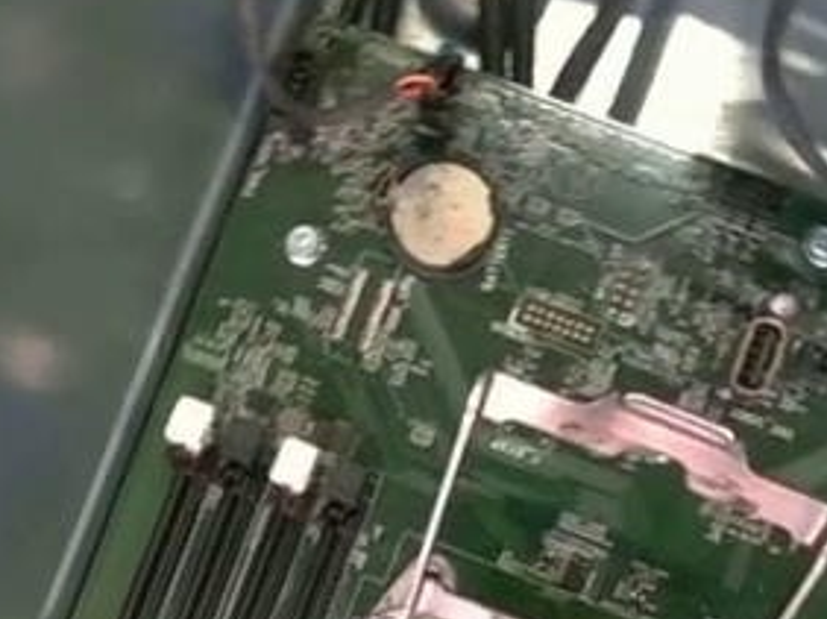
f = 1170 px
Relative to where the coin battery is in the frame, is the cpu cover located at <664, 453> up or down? Down
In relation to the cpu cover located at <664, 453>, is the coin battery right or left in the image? Left
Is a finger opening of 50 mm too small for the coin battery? No
